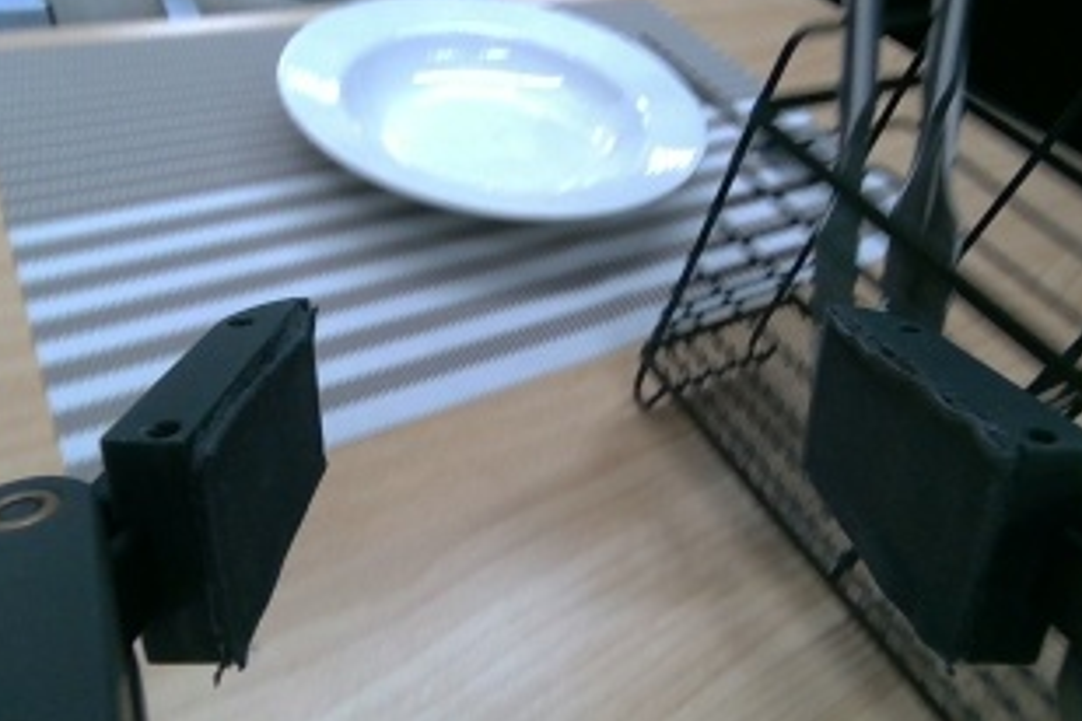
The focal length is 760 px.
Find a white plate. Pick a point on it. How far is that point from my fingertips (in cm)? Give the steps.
Where the fingertips would meet: at (552, 331), depth ≈ 10.8 cm
White plate: at (477, 99), depth ≈ 41.7 cm
Forward = object depth - fingertip depth = 41.7 - 10.8 = 30.9 cm
Right of the fingertips ≈ -2.7 cm
Down from the fingertips ≈ -14.1 cm
Distance = sqrt(forward^2 + right^2 + down^2) = sqrt(30.9^2 + (-2.7)^2 + (-14.1)^2) = 34.1 cm
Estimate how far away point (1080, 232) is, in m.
0.436
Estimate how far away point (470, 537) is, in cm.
24.3
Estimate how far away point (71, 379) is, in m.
0.260
